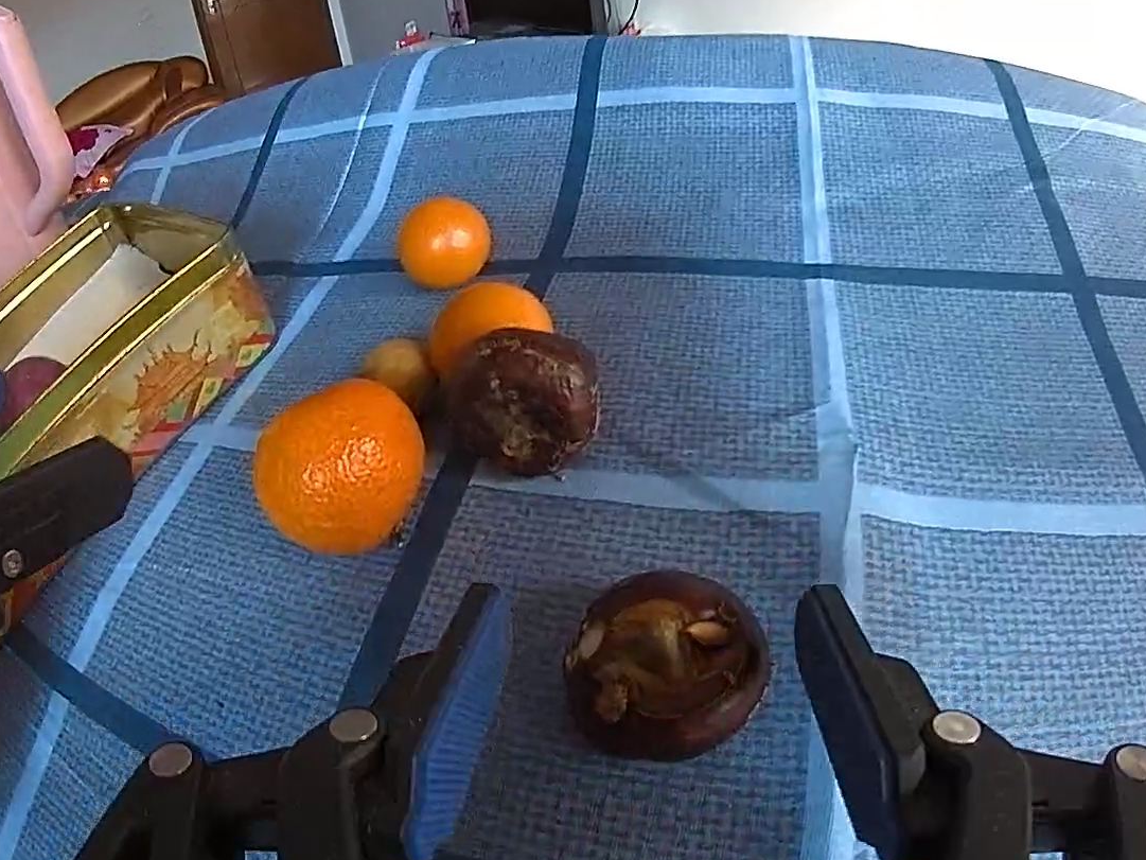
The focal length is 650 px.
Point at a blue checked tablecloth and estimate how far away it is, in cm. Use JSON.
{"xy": [961, 380], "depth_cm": 18.7}
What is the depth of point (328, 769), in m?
0.064
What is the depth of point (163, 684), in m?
0.130
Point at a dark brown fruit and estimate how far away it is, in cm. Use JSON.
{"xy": [666, 663], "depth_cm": 11.3}
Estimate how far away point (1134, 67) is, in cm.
71.7
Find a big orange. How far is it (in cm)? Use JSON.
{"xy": [340, 467], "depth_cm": 13.9}
